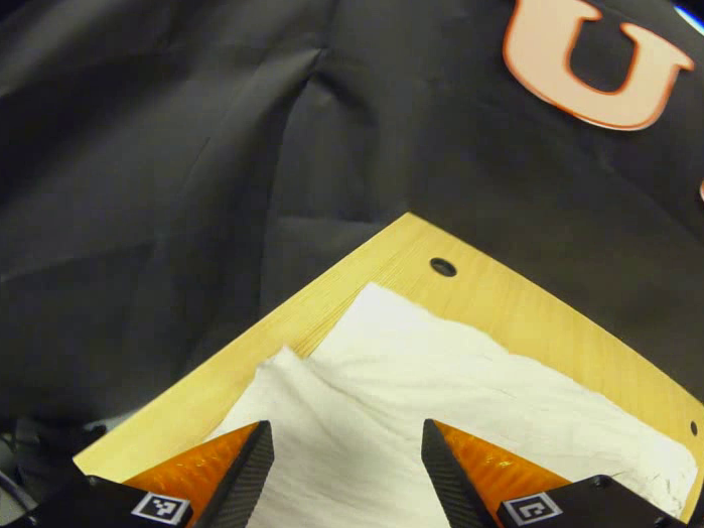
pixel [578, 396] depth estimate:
15.4 in
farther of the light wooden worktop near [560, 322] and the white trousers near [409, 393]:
the light wooden worktop
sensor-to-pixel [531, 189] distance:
21.2 in
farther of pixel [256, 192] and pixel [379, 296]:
pixel [256, 192]
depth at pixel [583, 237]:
20.5 in
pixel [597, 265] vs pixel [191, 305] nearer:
pixel [597, 265]
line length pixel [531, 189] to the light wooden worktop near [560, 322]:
12.2 in
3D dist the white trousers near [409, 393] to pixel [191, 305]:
21.8 in
